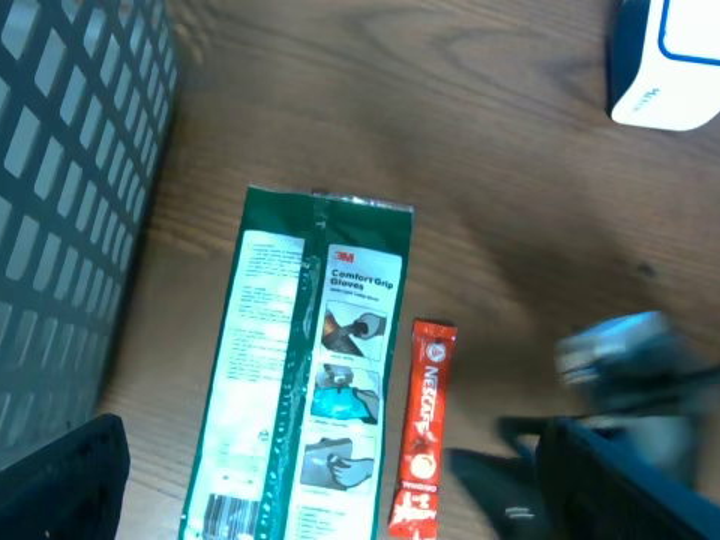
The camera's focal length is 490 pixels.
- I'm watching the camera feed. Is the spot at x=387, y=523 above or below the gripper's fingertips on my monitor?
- below
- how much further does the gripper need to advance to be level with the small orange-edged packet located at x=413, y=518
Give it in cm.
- roughly 16.1 centimeters
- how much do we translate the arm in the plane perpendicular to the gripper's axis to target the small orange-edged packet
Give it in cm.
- 6.0 centimeters to the right and 23.7 centimeters down
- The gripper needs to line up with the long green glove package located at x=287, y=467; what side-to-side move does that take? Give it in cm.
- 2.9 centimeters to the left
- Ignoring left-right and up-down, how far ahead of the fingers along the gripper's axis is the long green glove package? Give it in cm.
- roughly 17.5 centimeters
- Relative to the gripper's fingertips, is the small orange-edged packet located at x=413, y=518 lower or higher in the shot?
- lower
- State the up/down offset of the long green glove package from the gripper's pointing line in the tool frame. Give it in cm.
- 20.3 centimeters down
